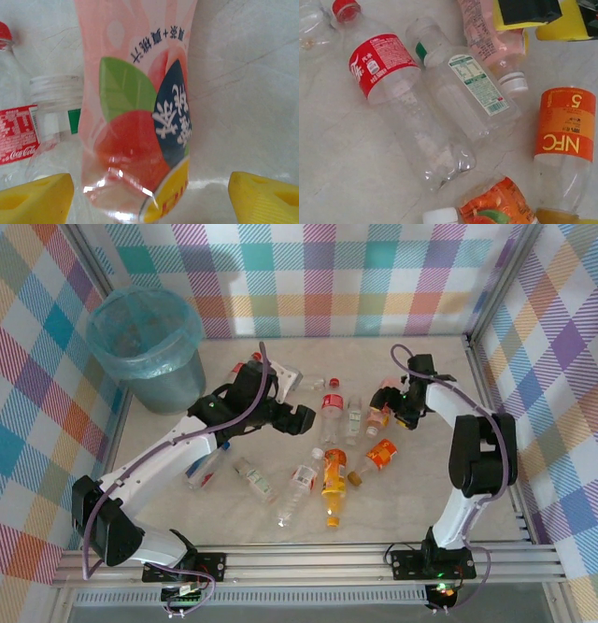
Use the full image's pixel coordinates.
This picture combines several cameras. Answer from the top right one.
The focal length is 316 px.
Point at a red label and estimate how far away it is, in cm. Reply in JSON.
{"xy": [384, 65], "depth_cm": 30.9}
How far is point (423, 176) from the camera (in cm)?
30.1
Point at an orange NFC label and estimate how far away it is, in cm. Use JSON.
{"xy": [563, 144], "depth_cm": 31.9}
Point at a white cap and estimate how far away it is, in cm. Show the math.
Location: (441, 221)
Edge pixels: (423, 223), (457, 217)
Span in pixels = sqrt((457 - 423)**2 + (223 - 217)**2) = 35 px
Actual span ~ 3.1 cm
Distance = focal length * actual span / span in pixels = 316 * 3.1 / 35 = 28.0 cm
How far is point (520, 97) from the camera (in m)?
0.39
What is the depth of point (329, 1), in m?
0.40
